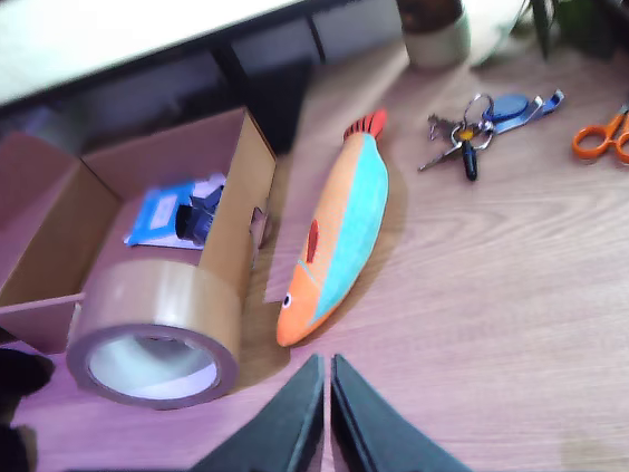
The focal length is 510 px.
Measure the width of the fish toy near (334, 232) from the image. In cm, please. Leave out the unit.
4.9
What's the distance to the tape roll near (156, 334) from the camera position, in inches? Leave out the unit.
11.9
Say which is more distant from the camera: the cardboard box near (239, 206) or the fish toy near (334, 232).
cardboard box
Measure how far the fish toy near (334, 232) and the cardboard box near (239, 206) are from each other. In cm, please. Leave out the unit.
11.1
